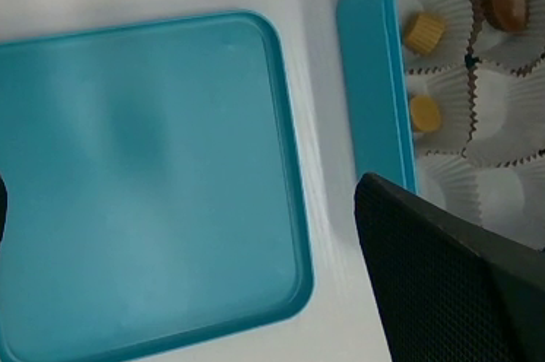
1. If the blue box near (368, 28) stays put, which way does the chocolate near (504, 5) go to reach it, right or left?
left
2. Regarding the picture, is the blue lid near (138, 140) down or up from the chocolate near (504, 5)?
down
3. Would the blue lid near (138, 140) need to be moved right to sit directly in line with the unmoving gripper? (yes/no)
yes
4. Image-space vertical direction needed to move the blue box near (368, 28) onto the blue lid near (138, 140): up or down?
down
